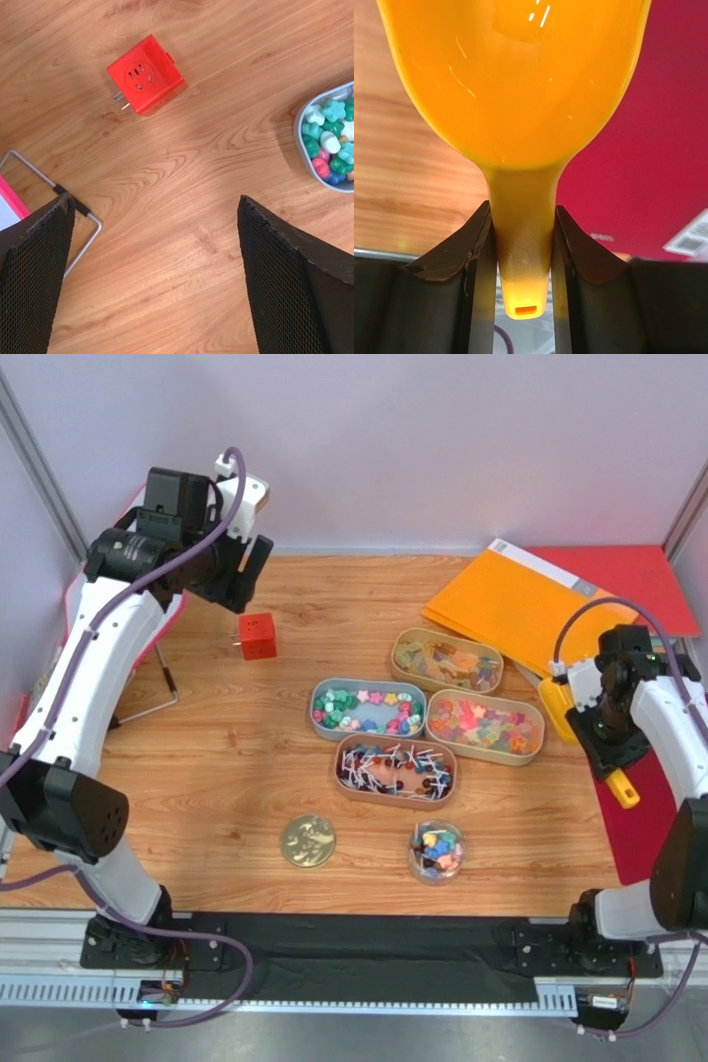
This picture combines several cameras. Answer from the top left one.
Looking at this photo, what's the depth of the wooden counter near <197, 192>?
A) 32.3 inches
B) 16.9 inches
B
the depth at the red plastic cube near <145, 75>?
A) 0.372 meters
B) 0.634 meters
A
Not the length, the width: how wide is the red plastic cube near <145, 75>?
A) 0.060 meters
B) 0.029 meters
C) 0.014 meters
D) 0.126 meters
A
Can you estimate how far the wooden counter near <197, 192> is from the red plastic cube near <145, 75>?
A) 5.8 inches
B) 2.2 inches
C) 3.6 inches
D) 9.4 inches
A
